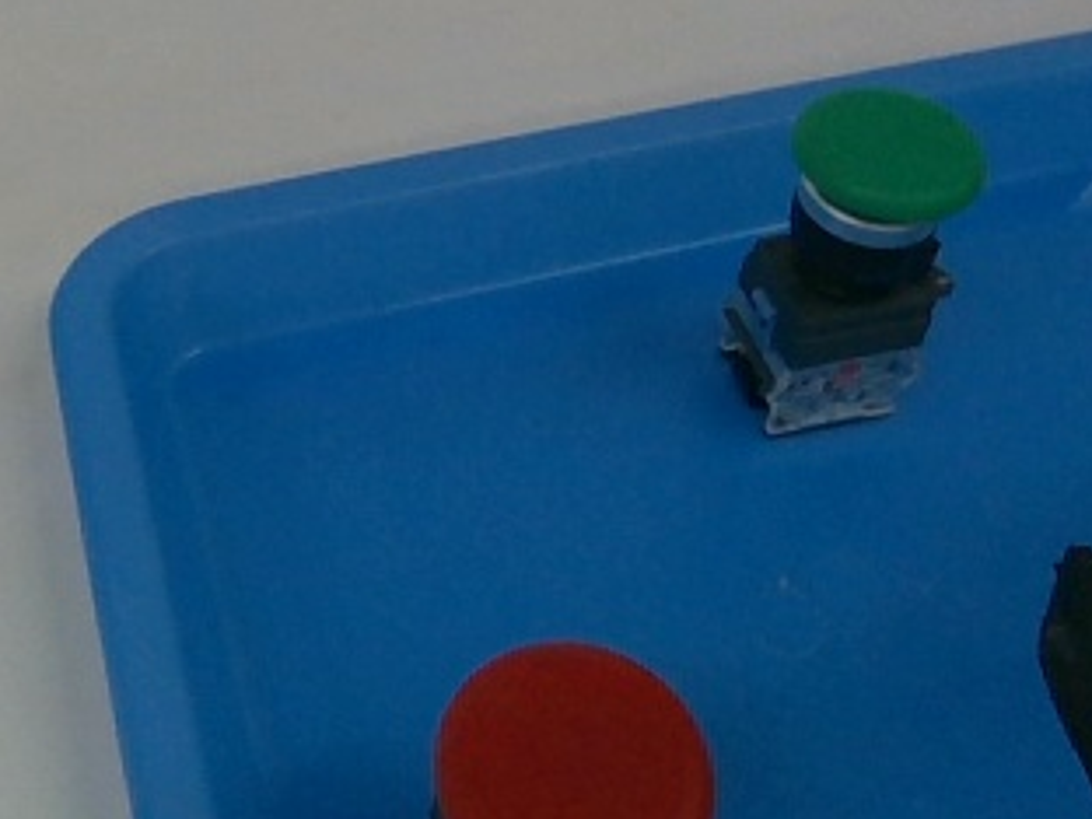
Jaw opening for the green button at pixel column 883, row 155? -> 3.7 cm.
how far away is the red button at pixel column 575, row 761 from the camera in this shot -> 19.2 cm.
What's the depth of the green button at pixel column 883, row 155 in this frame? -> 28.0 cm.
